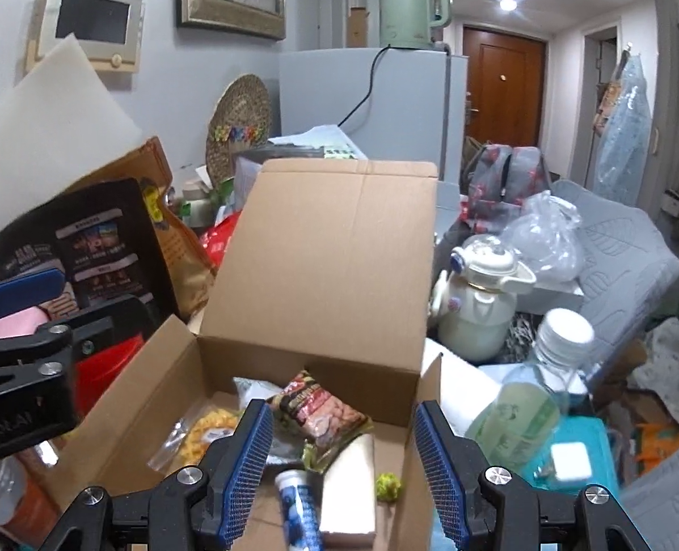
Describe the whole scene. An open cardboard box with snack packets and other small items sits in front of a gripper in a cluttered room. Around it are bags, a bottle with pale green contents, a pale jug and plastic wrapping. A brown door stands in the background.
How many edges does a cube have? Twelve
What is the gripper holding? Nothing
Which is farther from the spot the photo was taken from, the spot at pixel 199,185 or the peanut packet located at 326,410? The spot at pixel 199,185.
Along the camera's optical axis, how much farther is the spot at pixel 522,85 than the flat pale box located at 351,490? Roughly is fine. 265 centimetres.
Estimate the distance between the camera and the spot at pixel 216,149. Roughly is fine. 54 centimetres.
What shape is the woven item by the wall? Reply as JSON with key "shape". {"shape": "round"}
